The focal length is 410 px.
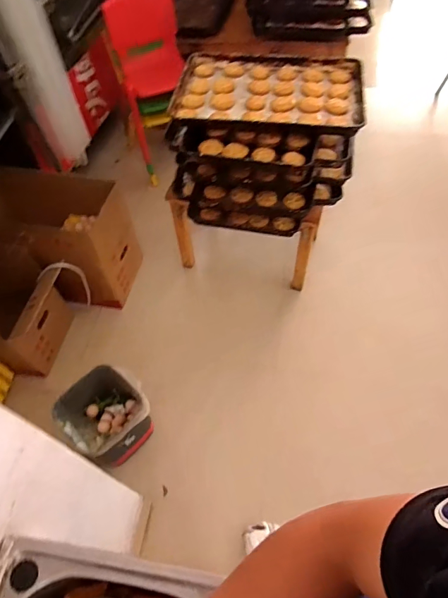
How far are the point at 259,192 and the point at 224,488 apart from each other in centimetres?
110.0

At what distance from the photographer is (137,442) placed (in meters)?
1.40

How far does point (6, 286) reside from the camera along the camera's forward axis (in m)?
1.80

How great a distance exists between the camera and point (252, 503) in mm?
1476

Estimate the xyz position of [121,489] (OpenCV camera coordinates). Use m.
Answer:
(-0.256, 0.475, 1.016)

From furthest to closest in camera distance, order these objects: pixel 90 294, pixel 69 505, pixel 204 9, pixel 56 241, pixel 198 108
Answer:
1. pixel 204 9
2. pixel 90 294
3. pixel 56 241
4. pixel 198 108
5. pixel 69 505

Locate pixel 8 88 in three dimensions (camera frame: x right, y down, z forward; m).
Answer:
(-0.767, -0.751, 1.459)

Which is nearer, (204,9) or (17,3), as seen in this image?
(17,3)

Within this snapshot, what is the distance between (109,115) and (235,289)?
3.578 feet

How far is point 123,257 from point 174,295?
292 mm

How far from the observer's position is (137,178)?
88.71 inches

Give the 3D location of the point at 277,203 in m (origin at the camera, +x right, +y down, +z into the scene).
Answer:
(0.177, -0.315, 1.342)

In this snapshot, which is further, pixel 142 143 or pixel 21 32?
pixel 142 143

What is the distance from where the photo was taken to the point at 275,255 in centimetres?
192.9

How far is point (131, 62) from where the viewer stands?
1.79 meters

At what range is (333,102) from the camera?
4.085 feet

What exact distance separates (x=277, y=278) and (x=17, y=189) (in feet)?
3.90

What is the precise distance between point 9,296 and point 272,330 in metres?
1.20

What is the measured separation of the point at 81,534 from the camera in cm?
84.3

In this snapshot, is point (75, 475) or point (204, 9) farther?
point (204, 9)

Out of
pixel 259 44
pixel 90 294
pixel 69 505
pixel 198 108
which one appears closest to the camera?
pixel 69 505

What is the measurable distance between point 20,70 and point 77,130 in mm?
308

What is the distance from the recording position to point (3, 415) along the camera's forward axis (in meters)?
0.57
